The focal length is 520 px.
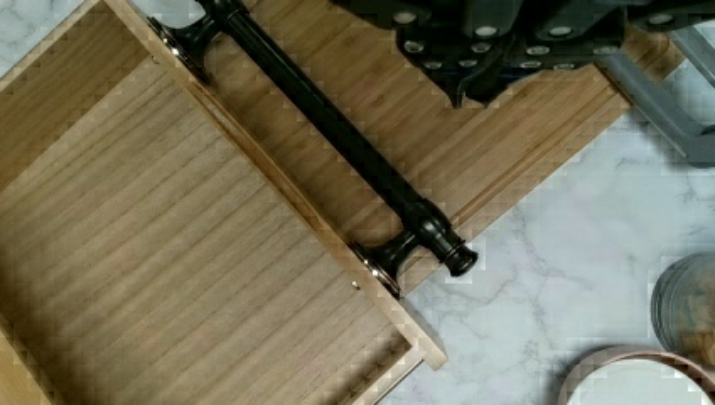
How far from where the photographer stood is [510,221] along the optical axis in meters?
0.429

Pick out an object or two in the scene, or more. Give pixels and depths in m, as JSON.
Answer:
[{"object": "darker cutting board", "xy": [471, 159], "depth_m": 0.428}, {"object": "drawer", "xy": [169, 253], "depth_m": 0.444}, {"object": "black bar handle", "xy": [338, 134], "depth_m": 0.382}, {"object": "marble counter", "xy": [547, 279], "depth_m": 0.421}]

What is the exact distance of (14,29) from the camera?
499 mm

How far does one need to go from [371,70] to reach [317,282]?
0.609ft

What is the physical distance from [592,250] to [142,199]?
0.380 meters

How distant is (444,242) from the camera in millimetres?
362

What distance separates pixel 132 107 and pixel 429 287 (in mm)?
305

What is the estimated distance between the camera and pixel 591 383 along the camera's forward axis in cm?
39.0

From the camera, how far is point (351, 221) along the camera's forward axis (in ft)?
1.423

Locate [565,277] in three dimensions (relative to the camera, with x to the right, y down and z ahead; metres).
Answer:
(0.161, 0.065, 0.420)

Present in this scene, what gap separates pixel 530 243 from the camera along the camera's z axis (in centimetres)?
42.6

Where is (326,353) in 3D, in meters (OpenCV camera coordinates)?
(-0.031, 0.125, 0.418)

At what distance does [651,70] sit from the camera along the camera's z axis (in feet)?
1.375

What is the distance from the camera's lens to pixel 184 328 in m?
0.434

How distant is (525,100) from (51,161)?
417 mm
